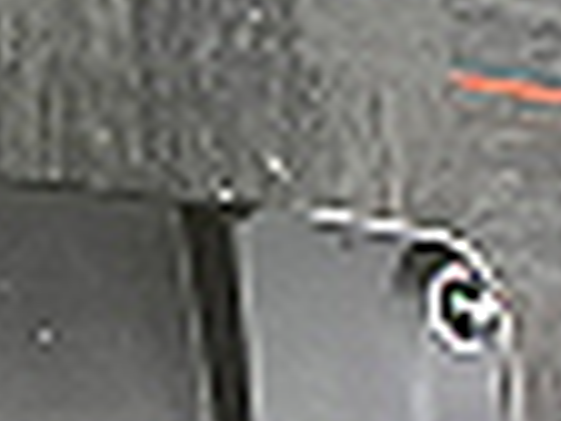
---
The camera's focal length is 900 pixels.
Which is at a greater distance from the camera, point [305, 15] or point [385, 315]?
point [305, 15]
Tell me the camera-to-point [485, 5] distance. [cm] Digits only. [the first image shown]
120.0
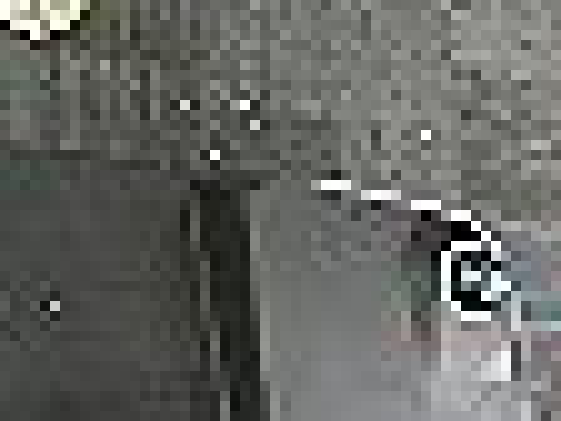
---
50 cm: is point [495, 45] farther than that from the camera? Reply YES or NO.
YES
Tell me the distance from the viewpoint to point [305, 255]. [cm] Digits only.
57.0
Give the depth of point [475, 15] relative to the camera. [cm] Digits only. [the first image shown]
118.5
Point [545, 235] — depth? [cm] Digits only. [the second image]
118.1
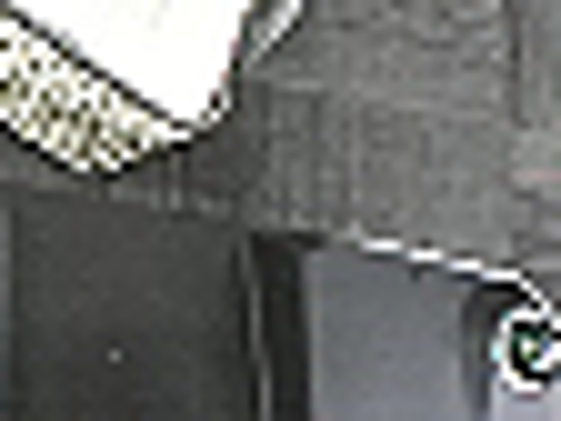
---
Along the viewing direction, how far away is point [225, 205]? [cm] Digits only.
86.9
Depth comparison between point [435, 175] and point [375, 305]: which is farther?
point [435, 175]
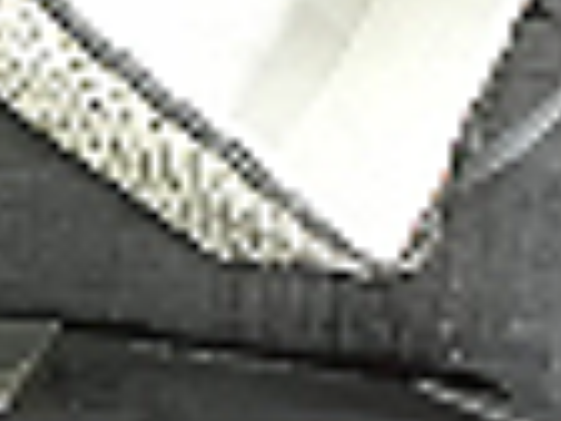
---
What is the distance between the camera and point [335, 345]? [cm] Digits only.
73.9
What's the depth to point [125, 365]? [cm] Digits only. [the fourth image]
41.0
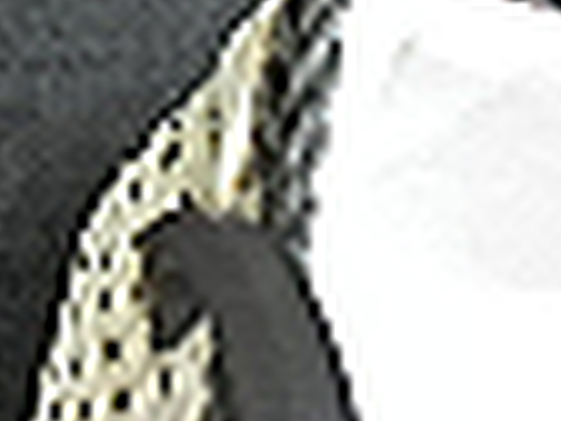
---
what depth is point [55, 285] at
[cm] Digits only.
31.3
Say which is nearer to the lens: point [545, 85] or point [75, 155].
point [545, 85]
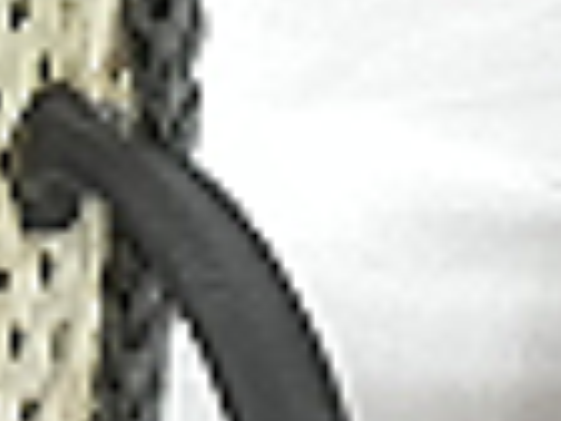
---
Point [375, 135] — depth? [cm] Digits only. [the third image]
99.8
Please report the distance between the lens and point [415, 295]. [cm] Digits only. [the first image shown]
62.7
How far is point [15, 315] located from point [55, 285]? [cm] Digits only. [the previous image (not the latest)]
1.9
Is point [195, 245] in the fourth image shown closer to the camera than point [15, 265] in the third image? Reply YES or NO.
NO
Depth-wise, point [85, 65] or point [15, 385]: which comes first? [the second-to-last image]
point [15, 385]
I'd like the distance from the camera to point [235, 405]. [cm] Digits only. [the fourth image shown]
42.7
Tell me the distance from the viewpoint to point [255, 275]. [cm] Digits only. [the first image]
55.8
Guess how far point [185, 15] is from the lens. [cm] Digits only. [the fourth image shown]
63.0
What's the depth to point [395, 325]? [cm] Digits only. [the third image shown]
59.1
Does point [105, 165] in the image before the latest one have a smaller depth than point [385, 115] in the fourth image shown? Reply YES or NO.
YES
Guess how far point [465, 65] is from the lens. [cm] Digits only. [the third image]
109.4
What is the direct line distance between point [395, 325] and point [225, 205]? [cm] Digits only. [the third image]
31.3
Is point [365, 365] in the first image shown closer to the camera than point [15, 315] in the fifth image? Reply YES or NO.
NO
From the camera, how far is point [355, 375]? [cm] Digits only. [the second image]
57.4
